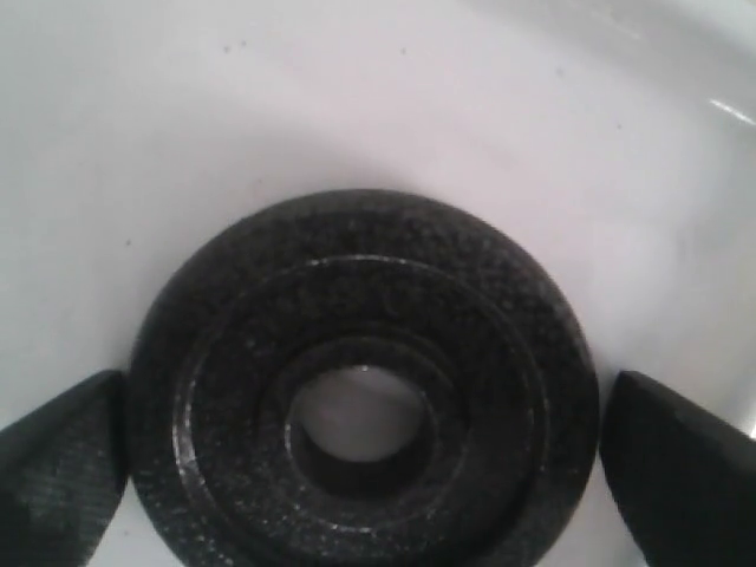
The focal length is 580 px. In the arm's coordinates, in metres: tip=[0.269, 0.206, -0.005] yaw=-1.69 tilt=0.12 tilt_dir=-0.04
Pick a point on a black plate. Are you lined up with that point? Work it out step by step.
Black plate: pixel (473, 353)
Going straight down, the gripper lands at: (373, 413)
Offset right in the picture ≈ 0.018 m
Offset up in the picture ≈ 0.019 m
Picture right, in the arm's axes = (cos(yaw), sin(yaw)) = (cos(-1.69), sin(-1.69)) = (-0.119, -0.993)
Picture up, in the arm's axes = (-sin(yaw), cos(yaw)) = (0.993, -0.119)
Move = offset right × picture right + offset up × picture up = 0.018 × (-0.119, -0.993) + 0.019 × (0.993, -0.119) = (0.017, -0.020) m
Goal = tip + move = (0.269, 0.206) + (0.017, -0.020) = (0.286, 0.186) m
Distance to move = √(0.017² + (-0.020)²) = 0.026 m
Lined up (within 0.02 m)? 0.026 ≥ 0.02, so no
